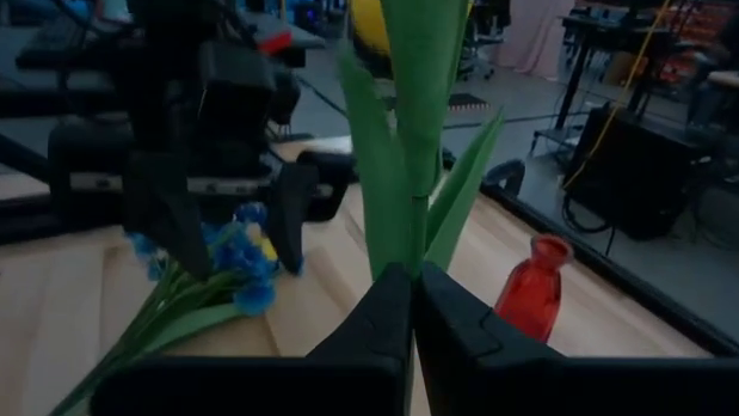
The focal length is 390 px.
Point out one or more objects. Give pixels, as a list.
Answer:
- bud (420, 66)

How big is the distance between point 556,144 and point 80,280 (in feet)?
10.111

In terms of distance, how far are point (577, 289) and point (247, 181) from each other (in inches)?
15.36

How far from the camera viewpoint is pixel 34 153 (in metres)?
0.406

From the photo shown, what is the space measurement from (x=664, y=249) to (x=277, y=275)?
2227 mm

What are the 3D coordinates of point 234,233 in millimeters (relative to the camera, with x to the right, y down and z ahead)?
(-123, 23, 354)

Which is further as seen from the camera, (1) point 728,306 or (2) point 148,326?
(1) point 728,306

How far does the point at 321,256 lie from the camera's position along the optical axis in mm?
458

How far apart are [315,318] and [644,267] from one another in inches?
78.03

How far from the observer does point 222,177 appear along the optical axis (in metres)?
0.264

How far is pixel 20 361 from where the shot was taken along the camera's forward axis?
0.315 m

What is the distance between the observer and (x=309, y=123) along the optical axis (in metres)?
3.106

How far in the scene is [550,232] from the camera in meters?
0.526

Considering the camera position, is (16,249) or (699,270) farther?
(699,270)

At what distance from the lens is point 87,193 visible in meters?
0.225

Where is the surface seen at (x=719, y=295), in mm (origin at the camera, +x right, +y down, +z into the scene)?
(1558, 391, 1677)

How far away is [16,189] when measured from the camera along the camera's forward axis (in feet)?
1.621

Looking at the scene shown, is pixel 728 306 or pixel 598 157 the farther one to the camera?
pixel 598 157
